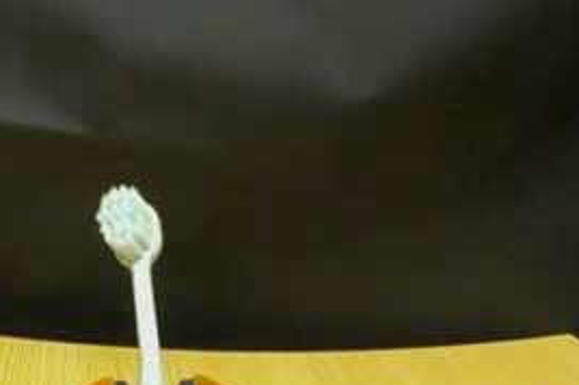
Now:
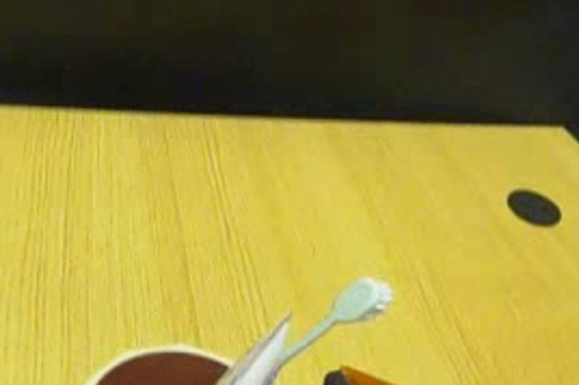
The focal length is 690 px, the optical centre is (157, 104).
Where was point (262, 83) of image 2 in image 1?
[234, 306]
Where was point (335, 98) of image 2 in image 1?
[320, 321]
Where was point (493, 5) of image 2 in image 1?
[494, 203]
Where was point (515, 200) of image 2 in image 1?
out of view
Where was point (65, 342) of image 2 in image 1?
out of view
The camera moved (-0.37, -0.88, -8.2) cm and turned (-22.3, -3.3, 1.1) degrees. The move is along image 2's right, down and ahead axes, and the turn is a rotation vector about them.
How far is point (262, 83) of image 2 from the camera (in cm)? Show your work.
Same point in image 1: (234, 306)
Lens distortion: too large to triangulate
Depth by eye ~ 59.0 cm
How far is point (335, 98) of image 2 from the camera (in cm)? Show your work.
Same point in image 1: (320, 321)
Lens distortion: too large to triangulate
Depth by eye ~ 60.4 cm
